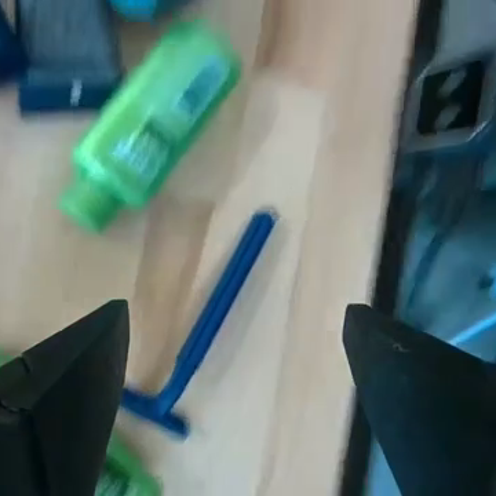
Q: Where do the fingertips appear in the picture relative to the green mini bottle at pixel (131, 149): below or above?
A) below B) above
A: A
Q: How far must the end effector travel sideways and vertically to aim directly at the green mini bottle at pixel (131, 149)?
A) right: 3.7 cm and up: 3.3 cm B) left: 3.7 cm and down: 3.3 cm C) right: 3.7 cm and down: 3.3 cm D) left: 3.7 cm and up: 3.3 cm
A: D
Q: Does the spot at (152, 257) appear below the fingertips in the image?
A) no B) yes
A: A
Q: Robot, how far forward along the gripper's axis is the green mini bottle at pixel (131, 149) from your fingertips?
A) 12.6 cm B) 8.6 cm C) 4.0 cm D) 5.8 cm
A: B
